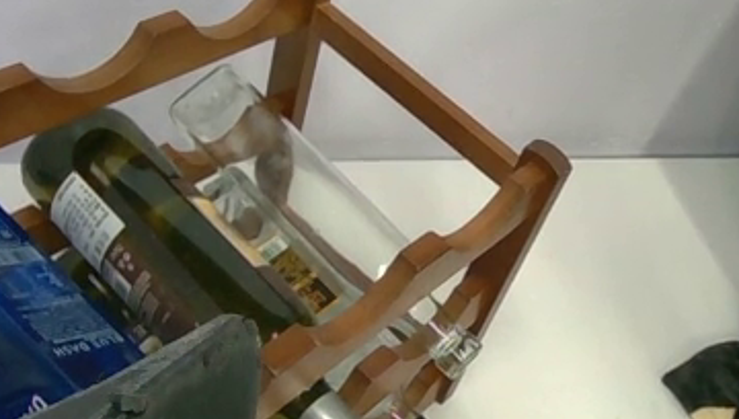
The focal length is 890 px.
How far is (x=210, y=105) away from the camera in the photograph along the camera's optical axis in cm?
62.4

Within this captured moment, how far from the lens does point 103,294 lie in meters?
0.528

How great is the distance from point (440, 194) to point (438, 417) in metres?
0.245

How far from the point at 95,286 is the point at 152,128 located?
13.4 cm

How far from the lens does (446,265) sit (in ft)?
1.548

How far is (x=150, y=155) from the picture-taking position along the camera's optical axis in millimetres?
558

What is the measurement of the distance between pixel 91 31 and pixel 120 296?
0.287 m

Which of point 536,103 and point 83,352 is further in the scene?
point 536,103

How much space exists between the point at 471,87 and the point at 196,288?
0.437 m

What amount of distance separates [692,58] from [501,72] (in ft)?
0.711

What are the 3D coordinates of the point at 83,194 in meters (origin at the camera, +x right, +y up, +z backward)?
(-0.155, 0.008, -0.524)

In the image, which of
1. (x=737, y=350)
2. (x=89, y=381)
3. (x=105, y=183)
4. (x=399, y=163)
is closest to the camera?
(x=89, y=381)

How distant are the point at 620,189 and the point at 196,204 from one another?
1.766 ft

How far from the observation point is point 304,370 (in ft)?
1.364

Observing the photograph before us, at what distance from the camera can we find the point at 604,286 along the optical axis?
2.707 ft

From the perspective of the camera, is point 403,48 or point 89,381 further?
point 403,48

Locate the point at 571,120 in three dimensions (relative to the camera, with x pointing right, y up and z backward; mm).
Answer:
(217, 96, -926)

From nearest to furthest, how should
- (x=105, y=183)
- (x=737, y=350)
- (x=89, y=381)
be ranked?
(x=89, y=381), (x=105, y=183), (x=737, y=350)

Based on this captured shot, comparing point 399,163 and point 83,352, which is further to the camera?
point 399,163

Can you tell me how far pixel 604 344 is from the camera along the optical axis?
0.777 meters

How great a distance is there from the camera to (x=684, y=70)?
0.905m

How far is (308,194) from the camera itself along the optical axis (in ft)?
1.942

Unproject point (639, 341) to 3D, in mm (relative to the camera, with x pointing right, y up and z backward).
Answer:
(250, -123, -788)
